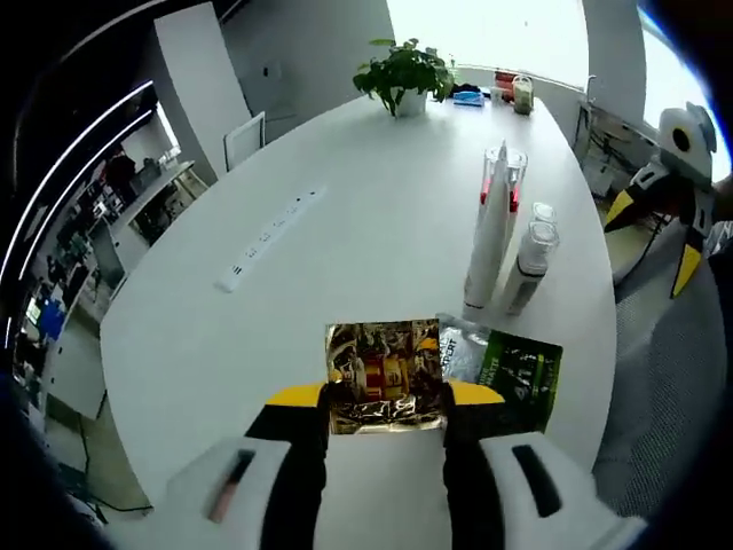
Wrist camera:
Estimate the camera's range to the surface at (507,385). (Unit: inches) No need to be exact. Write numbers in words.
Eight inches.

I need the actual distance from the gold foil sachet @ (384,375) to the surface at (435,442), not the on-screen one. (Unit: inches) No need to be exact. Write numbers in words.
Six inches.

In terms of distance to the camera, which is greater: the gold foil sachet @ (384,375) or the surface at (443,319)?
The surface at (443,319).

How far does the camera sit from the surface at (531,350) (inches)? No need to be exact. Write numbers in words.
Eight inches.

